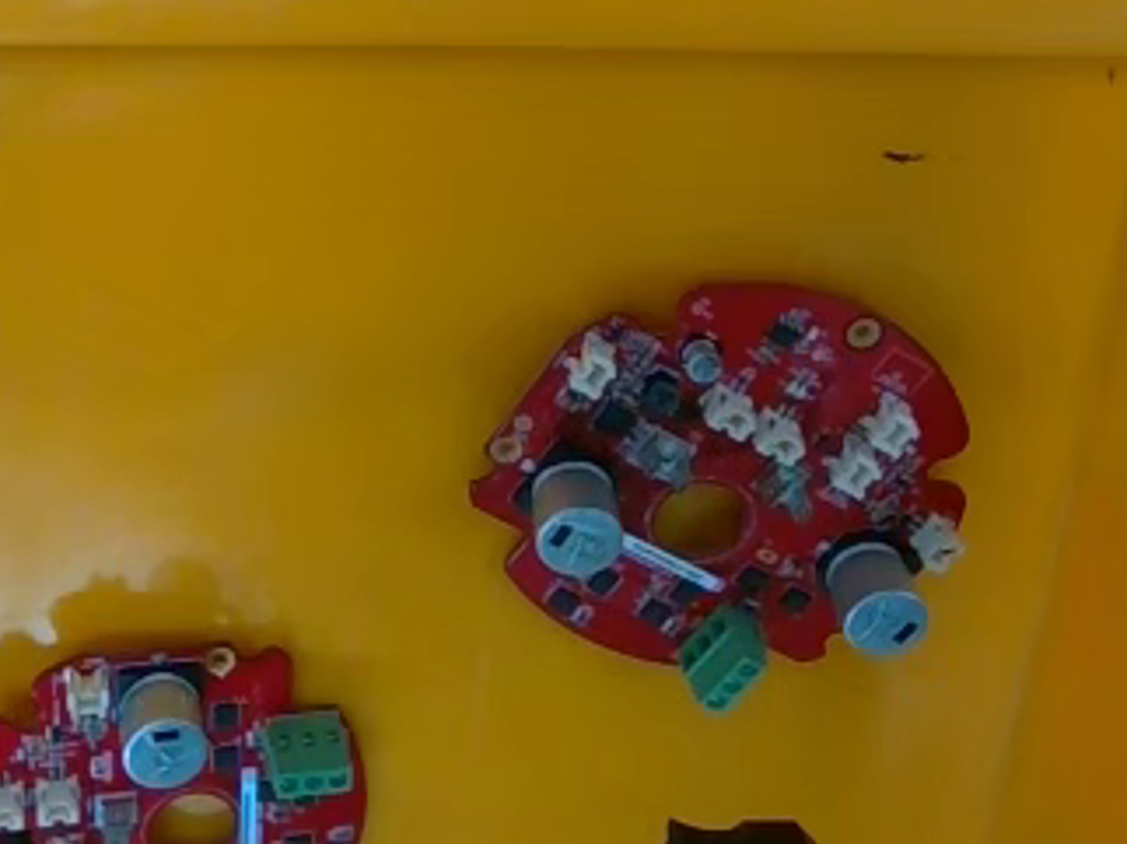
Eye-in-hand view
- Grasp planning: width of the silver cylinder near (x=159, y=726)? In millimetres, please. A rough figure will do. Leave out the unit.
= 15
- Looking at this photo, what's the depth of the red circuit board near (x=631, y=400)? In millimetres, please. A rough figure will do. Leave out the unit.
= 256
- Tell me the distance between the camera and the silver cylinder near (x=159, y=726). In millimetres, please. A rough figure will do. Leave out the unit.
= 260
